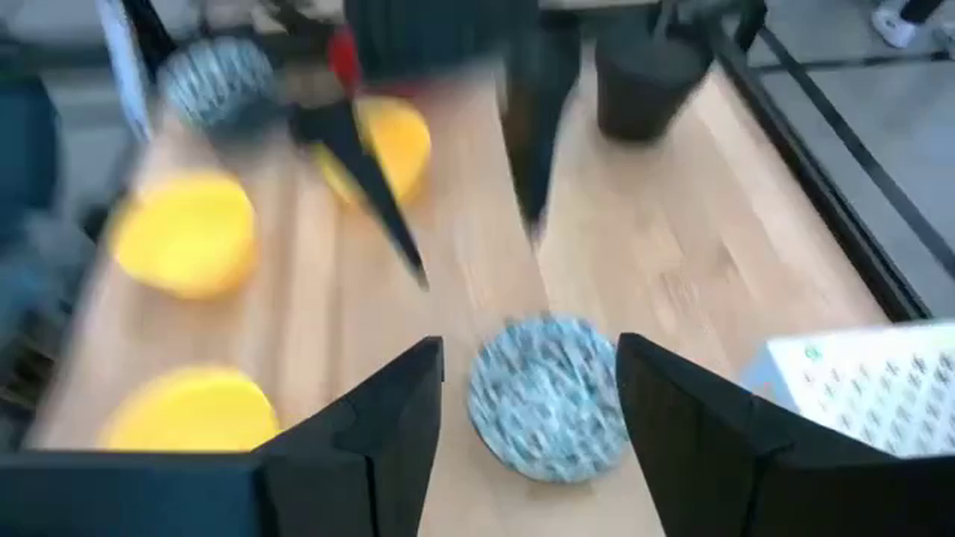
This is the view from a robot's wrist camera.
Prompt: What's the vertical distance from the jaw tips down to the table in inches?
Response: 11.0

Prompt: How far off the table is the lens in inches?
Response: 15.0

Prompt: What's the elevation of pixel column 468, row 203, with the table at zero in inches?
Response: 0.0

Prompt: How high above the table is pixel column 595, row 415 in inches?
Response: 0.8

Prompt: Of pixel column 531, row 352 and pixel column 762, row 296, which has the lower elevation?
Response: pixel column 762, row 296

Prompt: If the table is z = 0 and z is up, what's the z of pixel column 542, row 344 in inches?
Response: 1.3

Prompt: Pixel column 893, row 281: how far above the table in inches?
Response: 0.8

